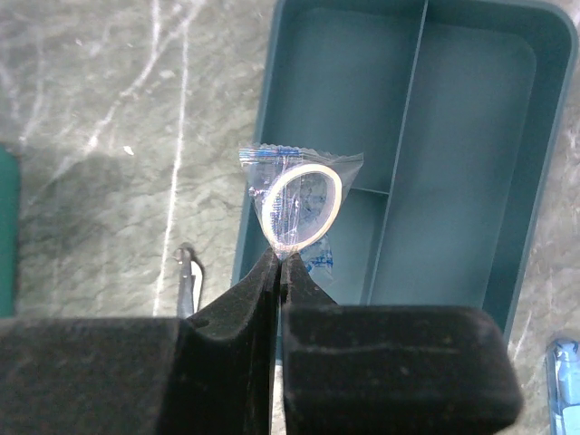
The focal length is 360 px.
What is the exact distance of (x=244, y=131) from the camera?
0.223m

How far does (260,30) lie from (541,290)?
23.4 cm

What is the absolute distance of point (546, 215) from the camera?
21.1 centimetres

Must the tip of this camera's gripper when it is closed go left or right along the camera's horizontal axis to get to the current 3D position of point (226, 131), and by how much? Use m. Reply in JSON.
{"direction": "left", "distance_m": 0.041}

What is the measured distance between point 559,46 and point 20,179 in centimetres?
33.4

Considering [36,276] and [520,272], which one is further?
[36,276]

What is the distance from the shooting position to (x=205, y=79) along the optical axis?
22.2cm

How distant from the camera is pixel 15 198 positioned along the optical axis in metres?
0.235

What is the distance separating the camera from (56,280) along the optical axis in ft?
0.795

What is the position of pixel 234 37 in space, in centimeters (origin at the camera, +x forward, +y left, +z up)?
(21.8, 3.8, 10.9)

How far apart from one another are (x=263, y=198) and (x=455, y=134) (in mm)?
133

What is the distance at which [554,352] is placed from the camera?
21.3 centimetres

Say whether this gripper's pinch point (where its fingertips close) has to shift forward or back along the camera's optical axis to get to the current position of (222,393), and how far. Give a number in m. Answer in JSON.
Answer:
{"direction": "back", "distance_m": 0.097}

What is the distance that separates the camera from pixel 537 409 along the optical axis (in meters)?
0.222

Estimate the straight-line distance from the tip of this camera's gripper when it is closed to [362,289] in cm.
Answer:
9.3

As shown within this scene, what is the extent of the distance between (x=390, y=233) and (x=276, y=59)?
0.398ft

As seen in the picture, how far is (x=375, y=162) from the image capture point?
8.54 inches

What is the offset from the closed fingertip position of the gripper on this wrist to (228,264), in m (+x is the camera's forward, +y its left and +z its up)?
(0.082, 0.041, -0.015)

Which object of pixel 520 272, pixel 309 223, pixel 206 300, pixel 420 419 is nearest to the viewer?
pixel 420 419

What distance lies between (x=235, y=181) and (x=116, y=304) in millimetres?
118

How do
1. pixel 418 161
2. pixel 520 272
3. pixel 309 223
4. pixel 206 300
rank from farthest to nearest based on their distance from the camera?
pixel 206 300 > pixel 418 161 > pixel 520 272 > pixel 309 223

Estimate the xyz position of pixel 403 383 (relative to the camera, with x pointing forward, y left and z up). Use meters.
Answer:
(0.030, -0.009, -0.014)

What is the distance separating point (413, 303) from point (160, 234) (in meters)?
0.168

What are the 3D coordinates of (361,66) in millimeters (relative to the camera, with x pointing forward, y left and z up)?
(213, -39, 89)

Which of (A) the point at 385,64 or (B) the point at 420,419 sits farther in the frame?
(A) the point at 385,64

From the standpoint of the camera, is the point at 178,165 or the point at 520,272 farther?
the point at 178,165

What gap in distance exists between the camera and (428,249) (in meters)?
0.219
